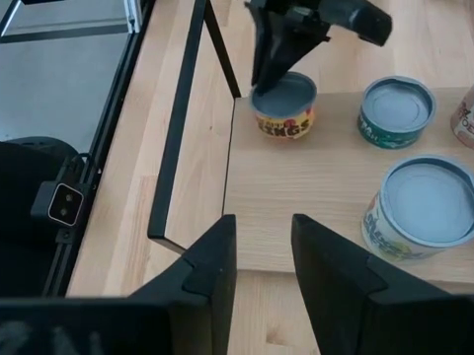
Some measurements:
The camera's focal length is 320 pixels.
the teal tin real width (m): 0.063
straight-line distance the long narrow light wood shelf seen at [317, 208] to the teal tin seen at [396, 110] (m): 0.121
